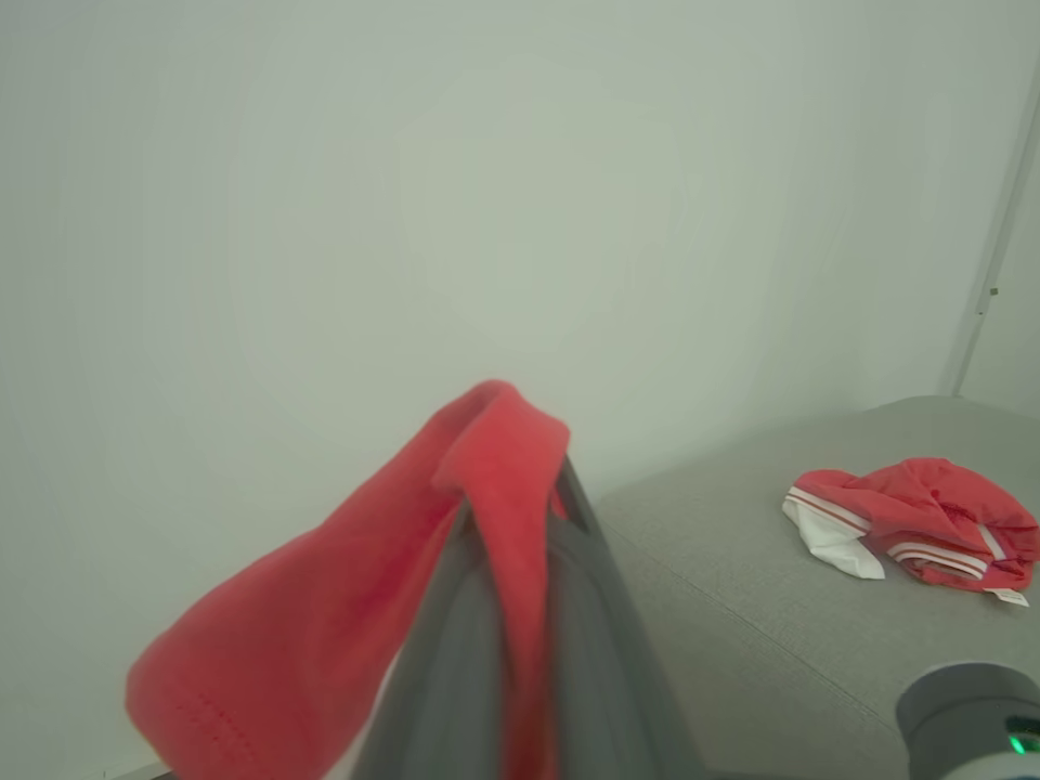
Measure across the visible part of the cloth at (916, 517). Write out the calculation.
Real size ≈ 11.6 cm
Edges: (910, 572), (923, 458)
Apparent size = sqrt((923 - 910)^2 + (572 - 458)^2) = 115 px
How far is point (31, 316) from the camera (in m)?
0.407
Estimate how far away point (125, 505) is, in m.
0.495
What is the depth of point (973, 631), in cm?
44.2
